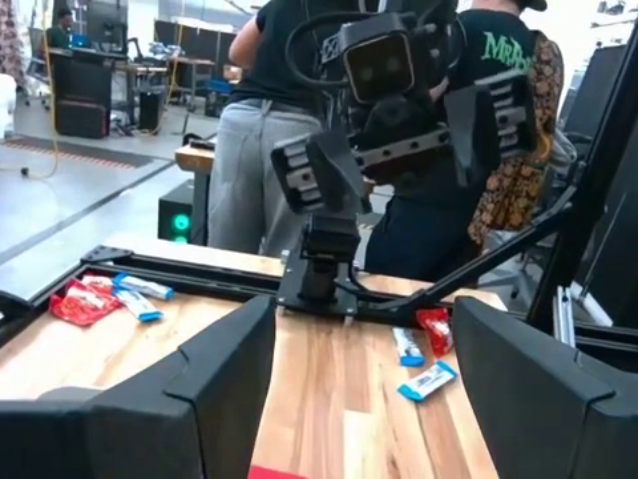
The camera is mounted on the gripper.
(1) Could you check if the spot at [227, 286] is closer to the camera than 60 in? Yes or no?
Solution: yes
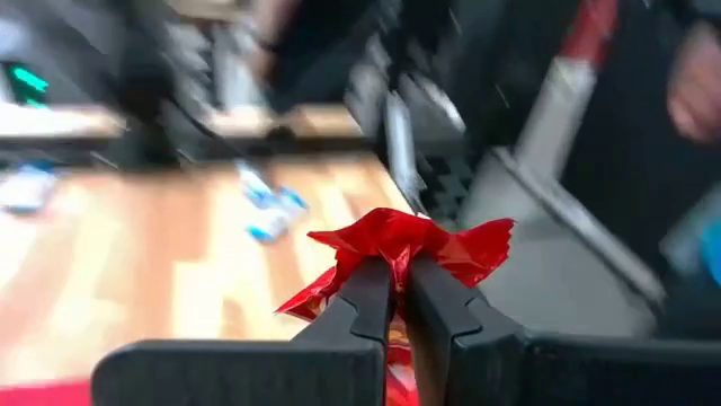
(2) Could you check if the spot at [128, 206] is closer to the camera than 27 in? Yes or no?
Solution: yes
